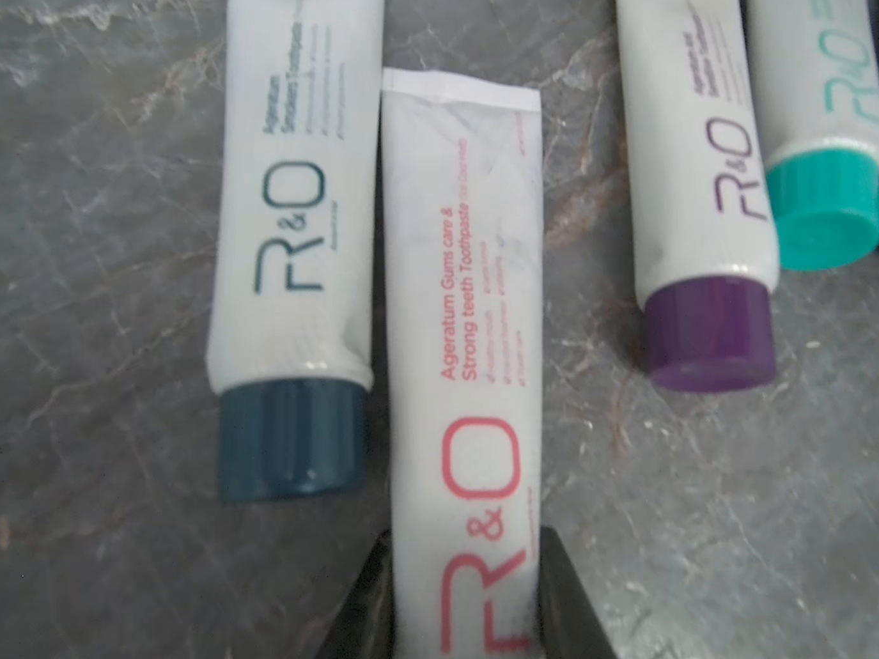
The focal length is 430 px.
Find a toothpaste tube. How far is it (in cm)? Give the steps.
Position in the image: (463, 348)
Edge pixels: (389, 392), (542, 390)
Apparent span = √((542 − 389)² + (392 − 390)²) = 153 px
Real span ≈ 3.1 cm
Distance = focal length × real span ÷ apparent span = 430 × 3.1 ÷ 153 = 8.7 cm
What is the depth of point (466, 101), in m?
0.099
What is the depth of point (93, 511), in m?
0.093
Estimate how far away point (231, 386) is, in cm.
7.9
